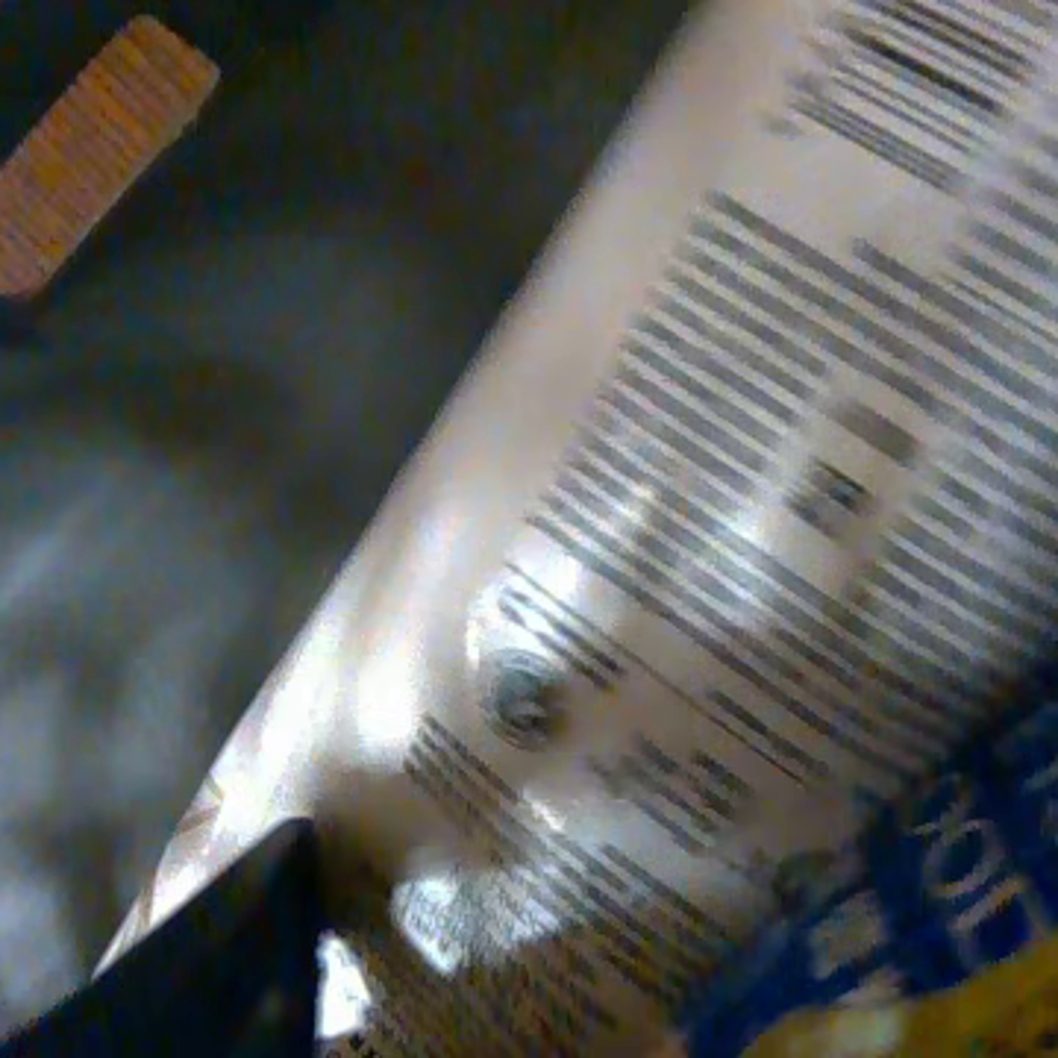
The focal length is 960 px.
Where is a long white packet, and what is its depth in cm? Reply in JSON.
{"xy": [936, 265], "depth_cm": 6.5}
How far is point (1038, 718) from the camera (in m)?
0.070
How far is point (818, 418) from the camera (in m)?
0.068
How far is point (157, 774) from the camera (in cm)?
11.2
